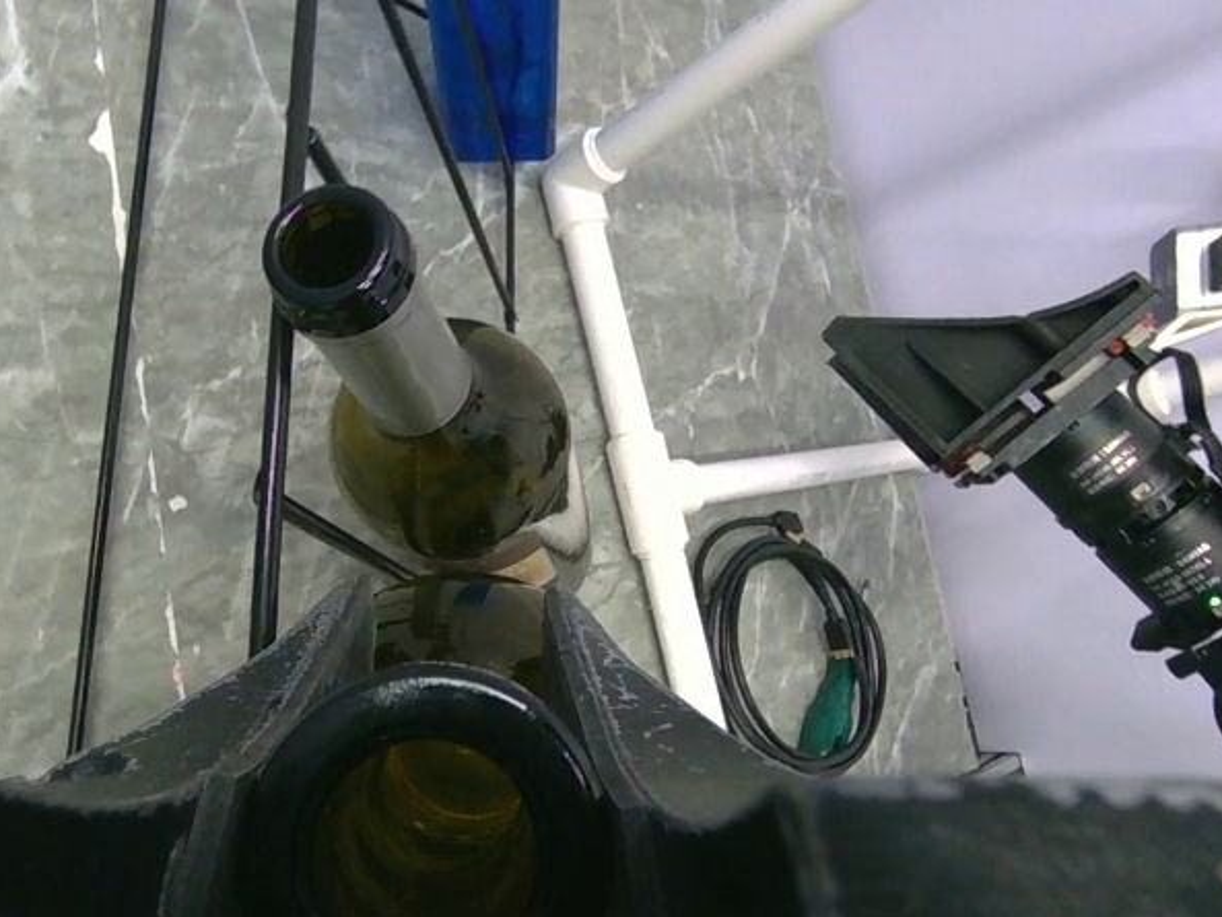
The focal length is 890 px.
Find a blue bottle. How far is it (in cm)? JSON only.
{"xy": [530, 60], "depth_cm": 42.8}
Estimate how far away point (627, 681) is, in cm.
10.0
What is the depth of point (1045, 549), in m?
0.701
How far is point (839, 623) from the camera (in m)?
0.597
